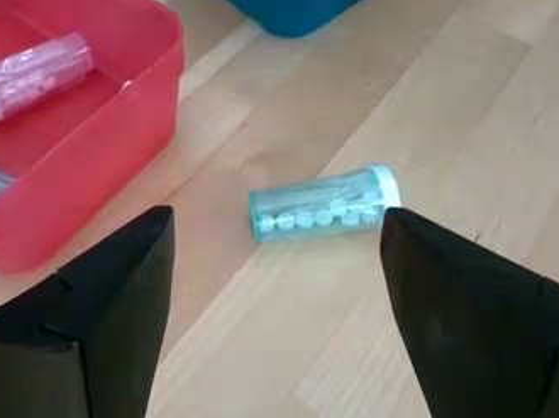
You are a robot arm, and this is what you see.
Must the end effector translate rightward to align with the small teal-tinted bottle @ (321, 207)? Reply YES or NO.
YES
Does the end effector have to travel left to line up with the red bin @ (70, 175)? Reply YES or NO.
YES
How far should the end effector advance along its axis to be level with the small teal-tinted bottle @ (321, 207)? Report lengths in centimetres. Use a full sentence.
To be level with the small teal-tinted bottle @ (321, 207), the gripper must still advance 12.1 centimeters.
What distance along the pointing axis separates the jaws from the red bin @ (70, 175)? Report lengths in centimetres. Use a full sentence.
To be level with the red bin @ (70, 175), the gripper must still advance 9.9 centimeters.
